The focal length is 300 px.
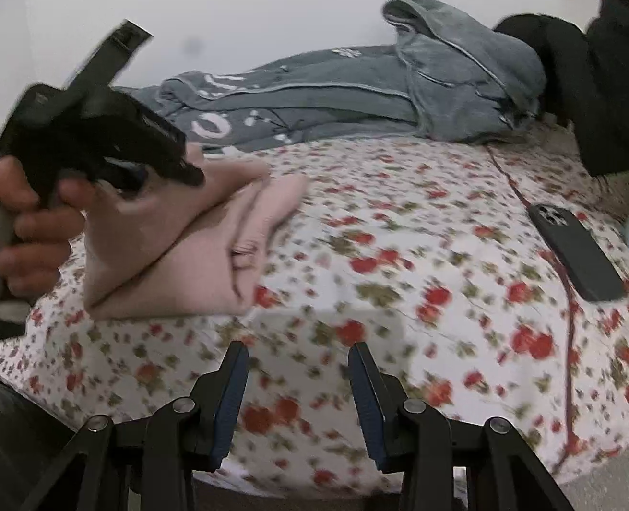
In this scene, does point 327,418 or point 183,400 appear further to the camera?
point 327,418

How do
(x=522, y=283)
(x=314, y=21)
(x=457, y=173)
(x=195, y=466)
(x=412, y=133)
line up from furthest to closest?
1. (x=314, y=21)
2. (x=412, y=133)
3. (x=457, y=173)
4. (x=522, y=283)
5. (x=195, y=466)

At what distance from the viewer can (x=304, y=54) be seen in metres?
0.733

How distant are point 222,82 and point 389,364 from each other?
81.8 centimetres

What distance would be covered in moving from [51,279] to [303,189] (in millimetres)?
272

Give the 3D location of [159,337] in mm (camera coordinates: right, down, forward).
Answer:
(-135, 70, 226)

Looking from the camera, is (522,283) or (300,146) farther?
(300,146)

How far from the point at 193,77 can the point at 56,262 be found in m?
0.750

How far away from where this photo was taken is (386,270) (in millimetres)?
228

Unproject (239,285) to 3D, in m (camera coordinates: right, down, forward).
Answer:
(-0.064, 0.025, 0.248)

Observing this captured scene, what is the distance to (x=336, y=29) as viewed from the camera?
714 mm

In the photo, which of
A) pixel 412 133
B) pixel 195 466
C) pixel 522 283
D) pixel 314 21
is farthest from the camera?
pixel 314 21

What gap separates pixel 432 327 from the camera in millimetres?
194

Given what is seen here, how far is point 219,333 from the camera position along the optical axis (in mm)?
221

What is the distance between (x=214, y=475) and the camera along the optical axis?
0.159 m

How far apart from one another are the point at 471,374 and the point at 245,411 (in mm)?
162

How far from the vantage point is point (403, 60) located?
0.510 m

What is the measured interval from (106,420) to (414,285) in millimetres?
209

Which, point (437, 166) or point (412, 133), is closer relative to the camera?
point (437, 166)

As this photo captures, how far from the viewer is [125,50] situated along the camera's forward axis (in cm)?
12.5

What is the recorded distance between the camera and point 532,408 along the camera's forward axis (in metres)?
0.143

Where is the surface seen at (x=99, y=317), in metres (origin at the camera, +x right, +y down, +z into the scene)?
(-0.222, 0.061, 0.244)

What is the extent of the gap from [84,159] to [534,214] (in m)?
0.397
